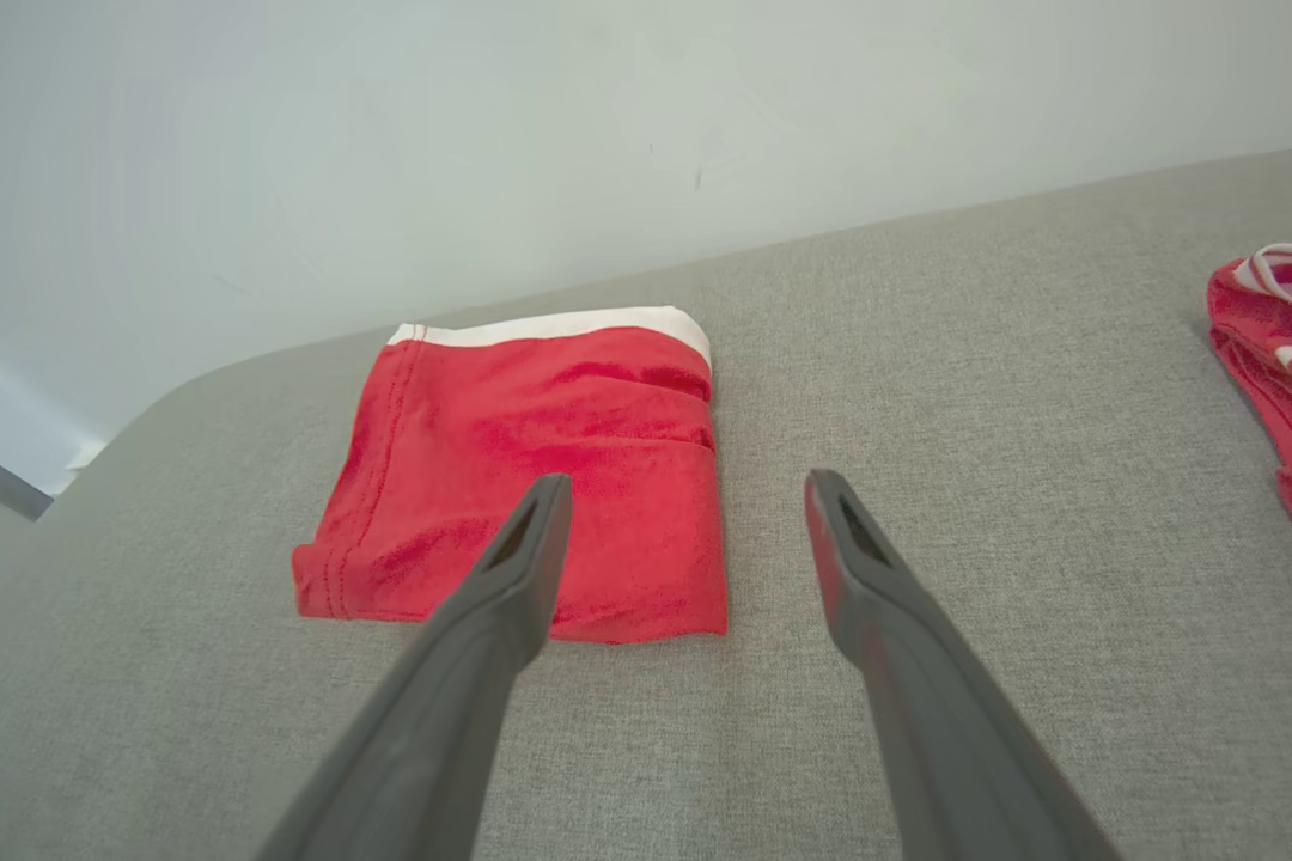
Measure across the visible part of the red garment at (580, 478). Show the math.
Physical size ~ 15.3 cm
Endpoints: (332, 496), (715, 469)
Size in the image = sqrt((715 - 332)**2 + (496 - 469)**2) = 384 px
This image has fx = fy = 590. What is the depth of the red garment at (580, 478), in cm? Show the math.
Distance = focal length * physical size / size in the image = 590 * 15.3 / 384 = 23.5 cm
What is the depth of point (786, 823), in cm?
17.2
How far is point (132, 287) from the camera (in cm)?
69.2
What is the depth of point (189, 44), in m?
0.49
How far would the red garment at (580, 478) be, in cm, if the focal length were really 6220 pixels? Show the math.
Distance = focal length * physical size / size in the image = 6220 * 15.3 / 384 = 247.8 cm
